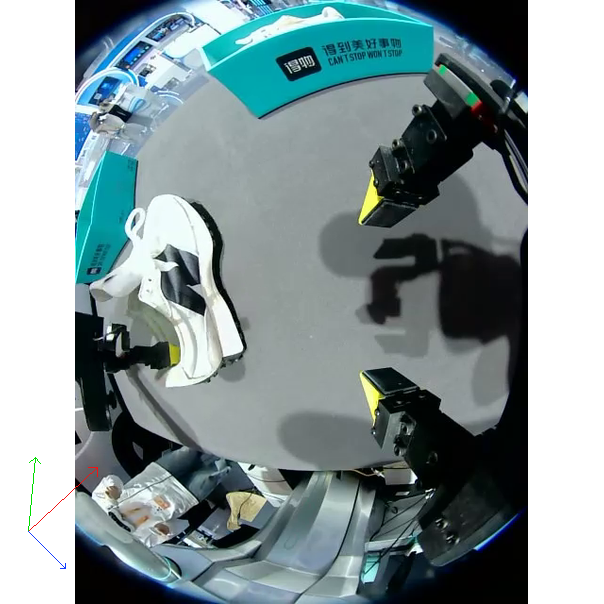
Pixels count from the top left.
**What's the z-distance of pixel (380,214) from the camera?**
About 9.4 cm from the camera.

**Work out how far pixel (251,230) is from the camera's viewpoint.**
It's about 25.7 cm away.

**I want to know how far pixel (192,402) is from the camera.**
Estimated at 35.1 cm.

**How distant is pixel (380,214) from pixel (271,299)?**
Close to 18.5 cm.

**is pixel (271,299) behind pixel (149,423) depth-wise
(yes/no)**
no

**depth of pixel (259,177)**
Close to 24.5 cm.

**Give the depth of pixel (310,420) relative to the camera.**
Its depth is about 25.3 cm.

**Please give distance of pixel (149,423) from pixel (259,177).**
They're about 87.3 cm apart.

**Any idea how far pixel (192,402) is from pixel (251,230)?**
About 36.9 cm, straight-line.

